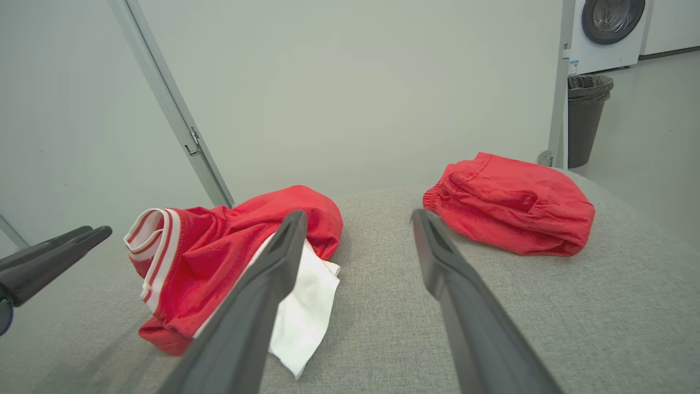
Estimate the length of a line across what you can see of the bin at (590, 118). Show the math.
Real size ≈ 30.1 cm
Opposite edges: (590, 74), (590, 152)
Size in pixels = 152 - 74 = 78 px
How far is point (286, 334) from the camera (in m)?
0.21
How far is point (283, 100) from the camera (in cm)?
68.2
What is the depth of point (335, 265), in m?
0.27
